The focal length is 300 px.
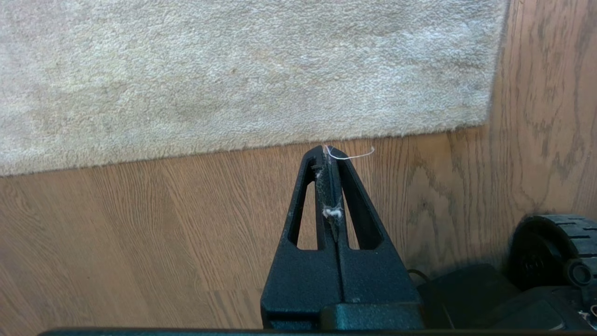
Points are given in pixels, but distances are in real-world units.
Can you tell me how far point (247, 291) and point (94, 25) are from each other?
49.1cm

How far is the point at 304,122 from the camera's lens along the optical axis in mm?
427

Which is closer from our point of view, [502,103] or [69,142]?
[502,103]

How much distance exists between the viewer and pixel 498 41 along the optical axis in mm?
370

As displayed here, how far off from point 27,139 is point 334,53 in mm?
485

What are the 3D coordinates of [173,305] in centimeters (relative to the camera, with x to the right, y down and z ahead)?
(-25.5, 26.2, 61.3)

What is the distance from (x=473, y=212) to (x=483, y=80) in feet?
0.689

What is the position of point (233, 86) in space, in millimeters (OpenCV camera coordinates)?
(-90, -121, 413)

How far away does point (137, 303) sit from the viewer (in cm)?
61.6

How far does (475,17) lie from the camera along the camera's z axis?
1.182ft

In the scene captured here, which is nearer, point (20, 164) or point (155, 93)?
point (155, 93)

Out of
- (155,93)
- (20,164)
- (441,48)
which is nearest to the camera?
(441,48)

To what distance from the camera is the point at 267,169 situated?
474 millimetres

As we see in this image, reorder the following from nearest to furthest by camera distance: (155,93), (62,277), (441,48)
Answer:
1. (441,48)
2. (155,93)
3. (62,277)

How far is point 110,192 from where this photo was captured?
0.509m

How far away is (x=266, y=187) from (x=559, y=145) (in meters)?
0.433

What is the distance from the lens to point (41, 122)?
0.456m

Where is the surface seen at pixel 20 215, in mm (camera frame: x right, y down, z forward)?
(-494, 69, 534)

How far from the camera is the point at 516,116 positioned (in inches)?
16.48

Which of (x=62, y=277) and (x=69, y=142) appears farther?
(x=62, y=277)

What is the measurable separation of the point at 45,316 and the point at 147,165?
454 mm

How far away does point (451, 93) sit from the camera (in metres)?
0.391

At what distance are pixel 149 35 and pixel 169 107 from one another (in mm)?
95
